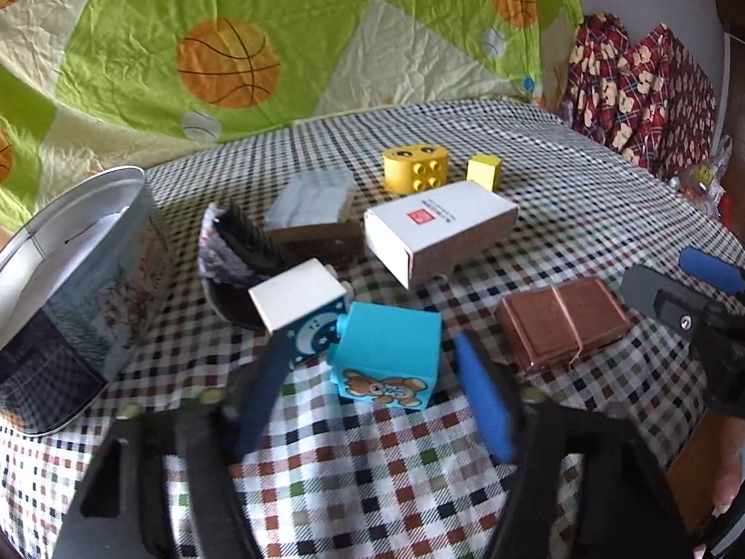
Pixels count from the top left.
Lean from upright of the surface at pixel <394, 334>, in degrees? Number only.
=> 87
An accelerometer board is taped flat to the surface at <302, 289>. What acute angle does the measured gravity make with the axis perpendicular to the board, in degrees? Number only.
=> 1
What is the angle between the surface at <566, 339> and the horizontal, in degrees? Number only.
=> 5
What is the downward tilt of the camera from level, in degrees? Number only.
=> 44
